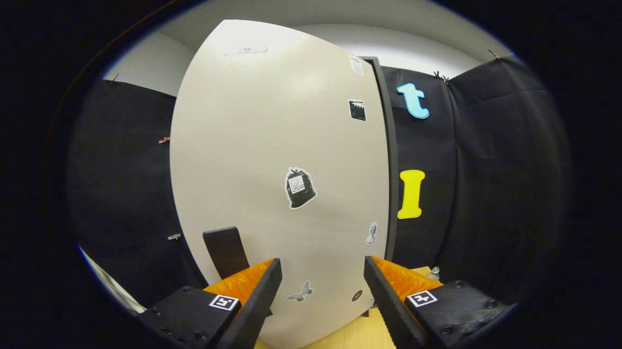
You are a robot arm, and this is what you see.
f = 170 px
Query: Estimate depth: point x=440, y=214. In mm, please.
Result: Roughly 773 mm.
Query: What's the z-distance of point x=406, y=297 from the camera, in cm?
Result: It's 6.2 cm away.
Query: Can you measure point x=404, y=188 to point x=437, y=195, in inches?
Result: That's roughly 8.7 in.
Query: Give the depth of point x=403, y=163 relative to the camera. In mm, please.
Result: Maybe 820 mm.
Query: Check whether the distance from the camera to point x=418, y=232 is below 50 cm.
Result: no
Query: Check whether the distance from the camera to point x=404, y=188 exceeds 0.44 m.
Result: yes
